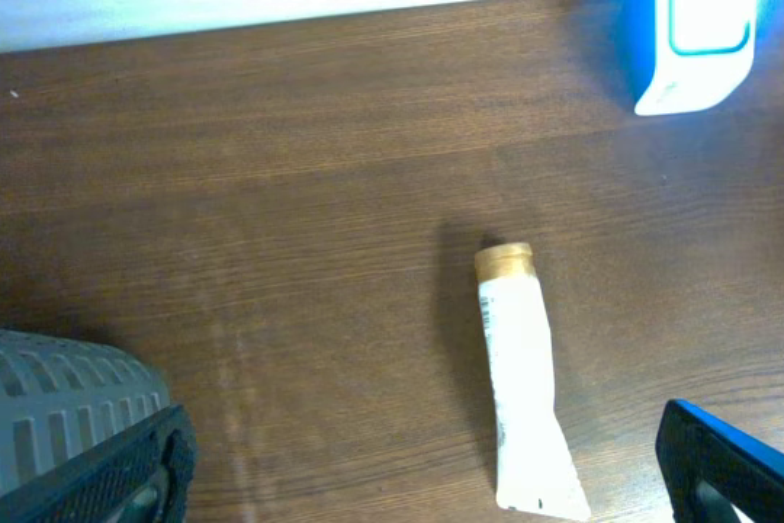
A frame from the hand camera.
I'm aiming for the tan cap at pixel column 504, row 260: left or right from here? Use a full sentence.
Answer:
In the photo, the tan cap at pixel column 504, row 260 is found to the right of the gripper.
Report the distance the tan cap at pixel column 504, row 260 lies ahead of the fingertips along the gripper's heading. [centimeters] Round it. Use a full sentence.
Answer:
The along-axis distance from the fingertips to the tan cap at pixel column 504, row 260 works out to 27 centimeters.
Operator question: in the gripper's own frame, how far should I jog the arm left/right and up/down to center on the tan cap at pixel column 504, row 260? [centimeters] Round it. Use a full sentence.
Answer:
To line the gripper up with the tan cap at pixel column 504, row 260 in its own frame, it should move 6 centimeters right and 9 centimeters down.
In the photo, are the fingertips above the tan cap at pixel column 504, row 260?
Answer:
No.
